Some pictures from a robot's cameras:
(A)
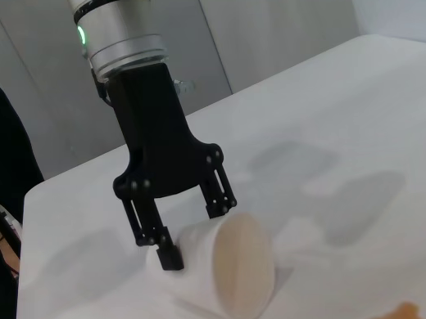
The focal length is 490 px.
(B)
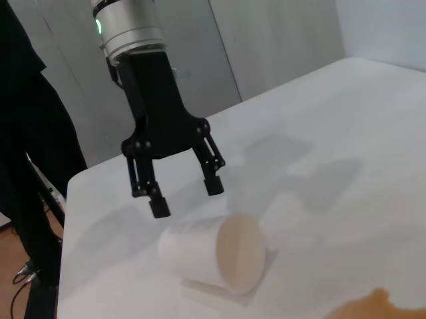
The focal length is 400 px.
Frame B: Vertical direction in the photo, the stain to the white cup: up.
